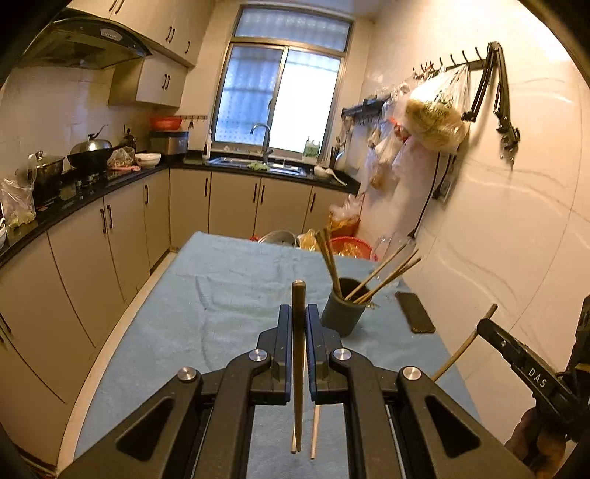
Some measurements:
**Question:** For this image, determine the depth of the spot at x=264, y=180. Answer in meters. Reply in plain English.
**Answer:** Depth: 1.52 meters.

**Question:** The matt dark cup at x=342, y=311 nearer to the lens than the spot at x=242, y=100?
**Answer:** Yes

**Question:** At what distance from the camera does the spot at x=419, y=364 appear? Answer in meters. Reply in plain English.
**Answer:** I'd estimate 0.39 meters.

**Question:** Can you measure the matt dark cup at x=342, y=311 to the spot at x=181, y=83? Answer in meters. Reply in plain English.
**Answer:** Approximately 2.29 meters.

